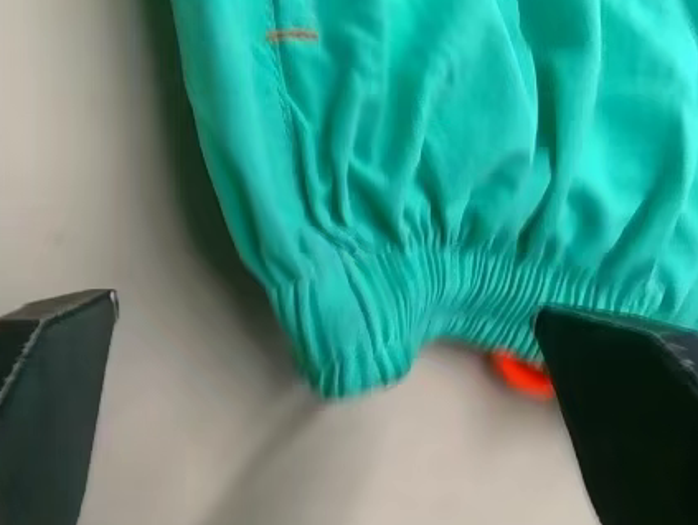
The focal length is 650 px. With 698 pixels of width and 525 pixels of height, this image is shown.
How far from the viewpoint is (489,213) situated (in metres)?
0.137

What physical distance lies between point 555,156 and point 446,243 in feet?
0.119

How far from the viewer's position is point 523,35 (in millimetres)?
154

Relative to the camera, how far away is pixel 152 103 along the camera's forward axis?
11.9 centimetres

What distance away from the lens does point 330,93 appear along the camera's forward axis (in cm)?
11.7

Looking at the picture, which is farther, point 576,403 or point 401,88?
point 401,88

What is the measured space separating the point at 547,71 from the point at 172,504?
0.122 metres

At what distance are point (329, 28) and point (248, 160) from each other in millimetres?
32

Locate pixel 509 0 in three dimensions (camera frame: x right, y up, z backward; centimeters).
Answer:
(3.6, 5.9, -15.2)

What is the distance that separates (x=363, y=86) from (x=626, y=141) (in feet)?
0.271

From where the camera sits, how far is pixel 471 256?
0.139m

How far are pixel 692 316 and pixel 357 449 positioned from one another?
0.102 metres

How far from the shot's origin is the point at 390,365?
12.4 cm

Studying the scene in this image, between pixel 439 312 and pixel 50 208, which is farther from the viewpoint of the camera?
pixel 439 312

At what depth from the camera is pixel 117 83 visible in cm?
11.4

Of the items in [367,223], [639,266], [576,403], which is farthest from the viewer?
[639,266]

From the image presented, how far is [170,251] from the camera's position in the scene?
0.118 metres

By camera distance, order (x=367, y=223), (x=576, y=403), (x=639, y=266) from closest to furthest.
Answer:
(x=576, y=403)
(x=367, y=223)
(x=639, y=266)

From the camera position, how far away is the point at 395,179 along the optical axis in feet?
0.399

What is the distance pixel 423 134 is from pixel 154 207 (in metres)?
0.052

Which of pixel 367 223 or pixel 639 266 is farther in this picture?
pixel 639 266

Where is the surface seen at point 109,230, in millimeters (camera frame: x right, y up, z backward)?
(-42, 6, -110)

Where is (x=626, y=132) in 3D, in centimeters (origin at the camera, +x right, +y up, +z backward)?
(6.8, 3.2, -16.9)
